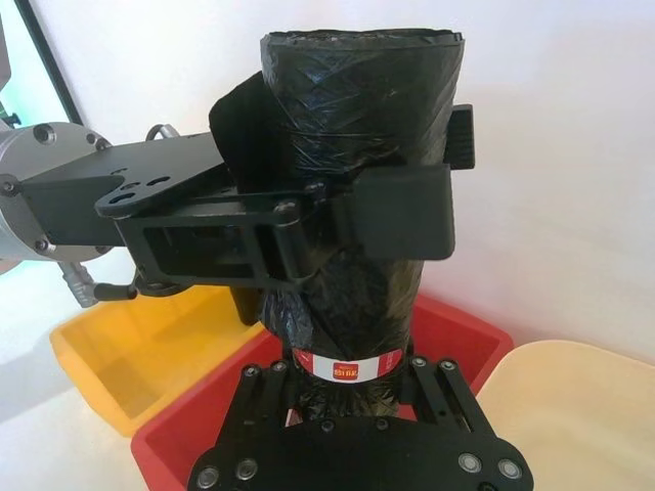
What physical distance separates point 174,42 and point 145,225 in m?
0.459

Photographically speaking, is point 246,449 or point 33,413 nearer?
point 246,449

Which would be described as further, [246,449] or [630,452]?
[630,452]

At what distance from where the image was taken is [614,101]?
22.7 centimetres

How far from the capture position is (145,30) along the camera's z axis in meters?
0.489

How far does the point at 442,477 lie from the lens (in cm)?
9.6

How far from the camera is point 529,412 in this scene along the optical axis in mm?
323

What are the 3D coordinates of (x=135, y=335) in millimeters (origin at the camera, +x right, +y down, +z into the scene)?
(-217, 102, 454)

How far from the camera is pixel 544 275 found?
11.96 inches

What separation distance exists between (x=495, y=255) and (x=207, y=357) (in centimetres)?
30.8

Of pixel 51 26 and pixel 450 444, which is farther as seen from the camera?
pixel 51 26

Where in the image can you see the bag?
(358, 112)

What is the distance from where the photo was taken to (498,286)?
33.4 centimetres

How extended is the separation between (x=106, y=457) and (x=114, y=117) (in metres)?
0.529

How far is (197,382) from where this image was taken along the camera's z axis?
31.8cm

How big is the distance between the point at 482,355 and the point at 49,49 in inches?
32.58

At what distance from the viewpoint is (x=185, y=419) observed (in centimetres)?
30.6

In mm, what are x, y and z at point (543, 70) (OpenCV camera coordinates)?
(131, -106, 242)
